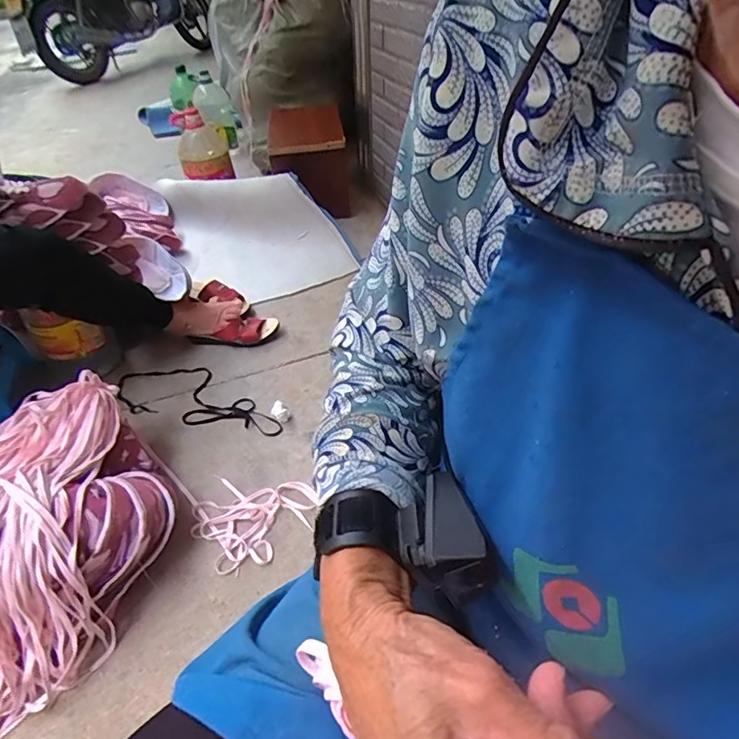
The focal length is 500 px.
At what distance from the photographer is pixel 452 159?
238 millimetres

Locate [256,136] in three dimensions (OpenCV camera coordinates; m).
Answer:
(-0.448, -0.924, 1.990)

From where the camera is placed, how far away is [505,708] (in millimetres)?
175

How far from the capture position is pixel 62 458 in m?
0.776

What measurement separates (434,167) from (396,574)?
0.200 metres

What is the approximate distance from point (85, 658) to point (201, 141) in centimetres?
152.1

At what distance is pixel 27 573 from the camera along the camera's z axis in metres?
0.637

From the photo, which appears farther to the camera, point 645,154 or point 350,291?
point 350,291

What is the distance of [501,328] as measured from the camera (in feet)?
0.744

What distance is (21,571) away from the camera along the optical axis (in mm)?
634

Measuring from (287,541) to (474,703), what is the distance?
2.299ft

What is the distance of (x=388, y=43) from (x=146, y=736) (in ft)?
5.458

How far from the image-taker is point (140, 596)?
77.3 cm

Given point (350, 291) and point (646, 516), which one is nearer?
point (646, 516)

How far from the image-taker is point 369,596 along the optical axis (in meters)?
0.219

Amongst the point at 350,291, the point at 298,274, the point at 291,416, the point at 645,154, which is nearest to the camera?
the point at 645,154

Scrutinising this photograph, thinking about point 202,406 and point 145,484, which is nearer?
point 145,484

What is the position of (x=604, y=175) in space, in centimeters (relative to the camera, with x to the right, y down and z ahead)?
(7.7, -6.4, 16.5)

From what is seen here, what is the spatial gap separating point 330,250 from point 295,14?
37.43 inches

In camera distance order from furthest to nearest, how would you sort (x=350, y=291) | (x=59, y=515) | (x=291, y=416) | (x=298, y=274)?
(x=298, y=274), (x=291, y=416), (x=59, y=515), (x=350, y=291)

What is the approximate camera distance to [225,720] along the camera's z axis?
31.4 centimetres

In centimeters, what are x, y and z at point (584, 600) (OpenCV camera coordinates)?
(9.6, 10.2, 22.3)

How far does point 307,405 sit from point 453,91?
0.908 metres
